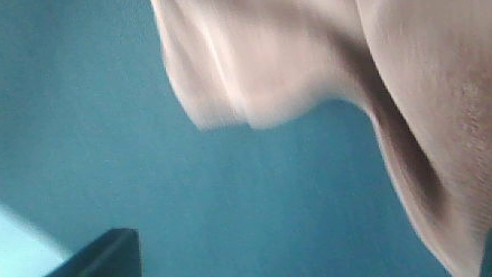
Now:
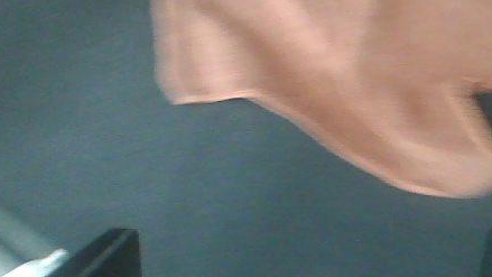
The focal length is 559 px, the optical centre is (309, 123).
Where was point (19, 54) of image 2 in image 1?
[14, 62]
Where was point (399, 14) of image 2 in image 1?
out of view
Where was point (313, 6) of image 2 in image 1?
out of view
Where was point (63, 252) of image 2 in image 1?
out of view
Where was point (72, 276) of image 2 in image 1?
on the gripper
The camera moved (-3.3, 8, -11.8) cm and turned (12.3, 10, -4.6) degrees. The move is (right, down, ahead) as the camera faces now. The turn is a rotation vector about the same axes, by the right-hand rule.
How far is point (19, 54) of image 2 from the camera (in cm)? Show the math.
Match in image 1: (14, 62)
Lens distortion: small
Corrected for the turn = (14, 62) rotated by (-12.3, -10, 4.6) degrees = (-121, 152)
Disparity in x = -121 − 19 = -140 px
Pixels from centre = -121 − 309 = -430 px
Depth = (focal length × move right − pixels from centre × move ahead) / disparity = (559 × (-3.3) − (-430) × (-11.8)) / (-140) = (-1844.7 − 5074) / (-140) = -6918.7 / (-140) = 49.4 cm
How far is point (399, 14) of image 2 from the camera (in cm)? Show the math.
Match in image 1: out of view, so can't triangulate
Depth by eye ≈ 41.2 cm
